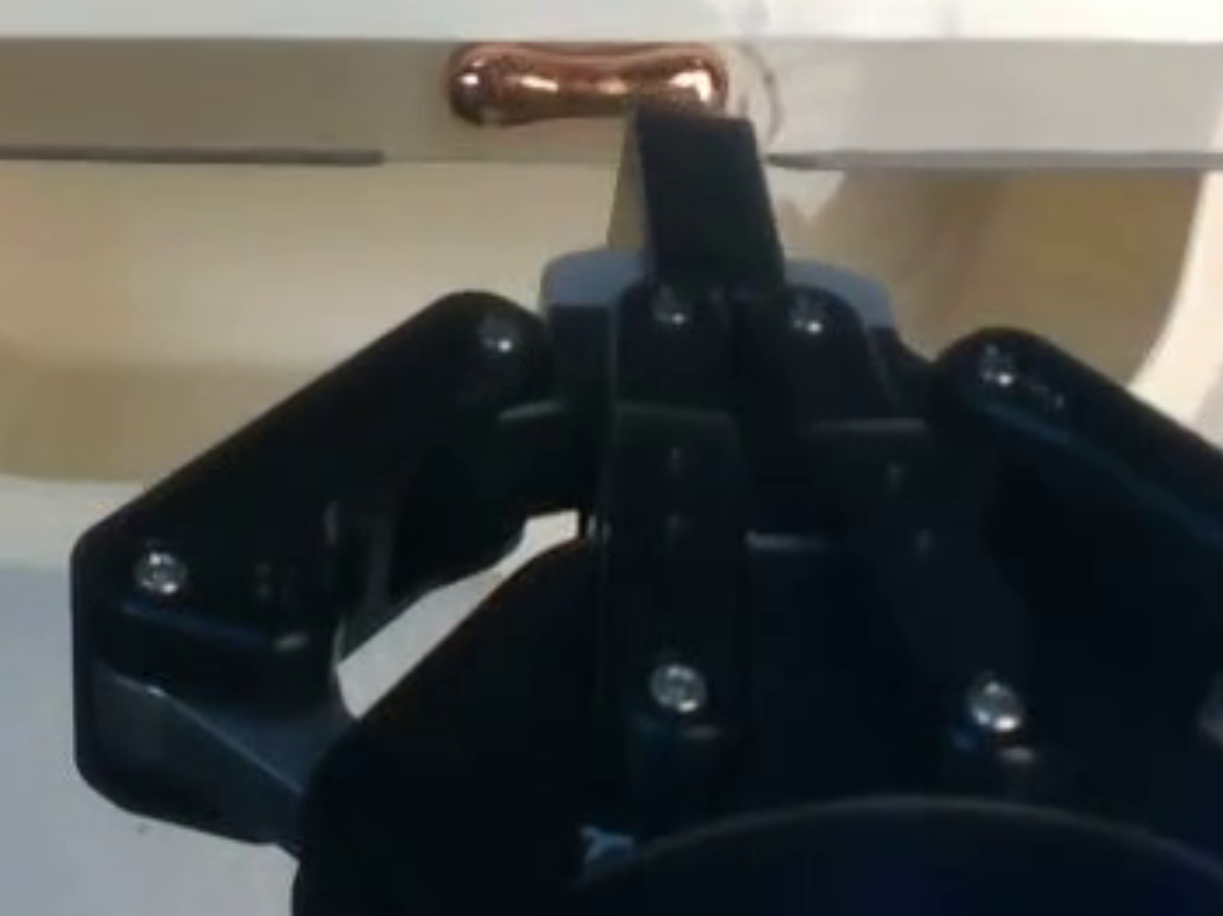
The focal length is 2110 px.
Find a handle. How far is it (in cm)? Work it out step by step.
Position in the image: (559, 85)
Edge pixels: (447, 85), (729, 85)
Apparent span = 729 - 447 = 282 px
True span ≈ 4.4 cm
Depth = focal length · true span / apparent span = 2110 · 4.4 / 282 = 32.9 cm
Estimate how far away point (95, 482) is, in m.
0.484
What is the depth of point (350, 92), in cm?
33.5
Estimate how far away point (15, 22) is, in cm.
32.7
